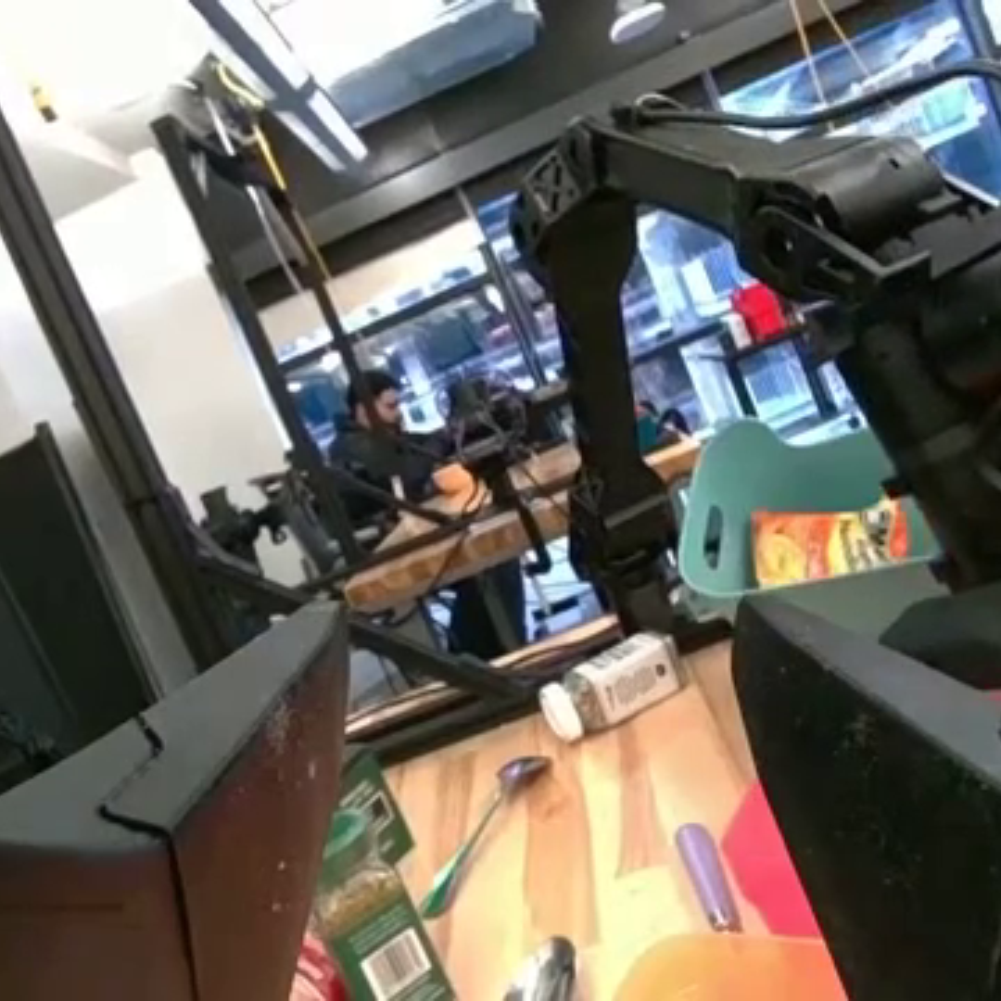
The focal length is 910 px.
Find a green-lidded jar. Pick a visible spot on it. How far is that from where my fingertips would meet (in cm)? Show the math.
Where the fingertips would meet: pixel (563, 649), depth ≈ 10.9 cm
Green-lidded jar: pixel (362, 913), depth ≈ 41.5 cm
Forward = object depth - fingertip depth = 41.5 - 10.9 = 30.6 cm
Right of the fingertips ≈ -6.2 cm
Down from the fingertips ≈ 17.4 cm
Straight-line distance = √(forward² + right² + down²) = √(30.6² + (-6.2)² + 17.4²) = 35.7 cm
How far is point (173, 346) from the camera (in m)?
3.764
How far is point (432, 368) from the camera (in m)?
3.869
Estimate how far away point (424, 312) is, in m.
3.859
